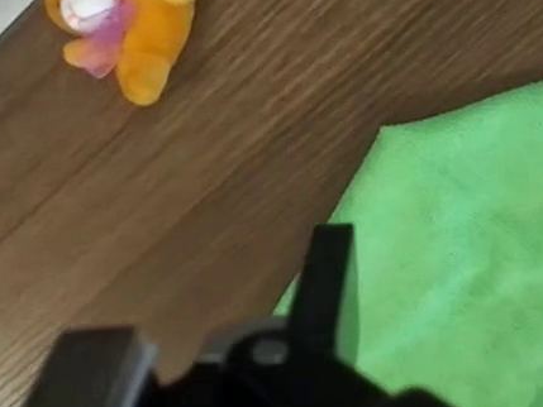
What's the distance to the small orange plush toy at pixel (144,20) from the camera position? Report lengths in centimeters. 37.0 centimeters
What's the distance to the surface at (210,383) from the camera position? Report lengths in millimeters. 119 millimeters
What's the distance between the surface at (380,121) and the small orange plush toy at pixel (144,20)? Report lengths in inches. 4.3 inches
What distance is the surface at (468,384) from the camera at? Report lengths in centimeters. 45.2 centimeters
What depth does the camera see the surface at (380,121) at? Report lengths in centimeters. 40.9 centimeters
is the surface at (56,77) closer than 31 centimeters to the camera nope
